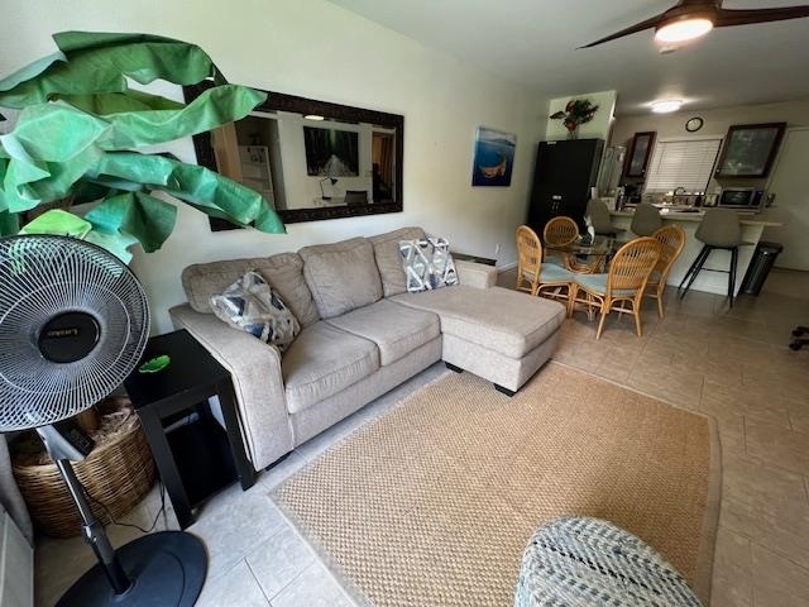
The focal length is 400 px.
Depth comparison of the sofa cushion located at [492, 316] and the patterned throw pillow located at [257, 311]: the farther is the sofa cushion.
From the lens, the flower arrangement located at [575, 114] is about 14.2 ft away.
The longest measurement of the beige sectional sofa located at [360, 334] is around 6.8 ft.
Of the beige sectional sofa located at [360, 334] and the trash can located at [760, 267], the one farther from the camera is the trash can.
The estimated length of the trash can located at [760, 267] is 1.8 ft.
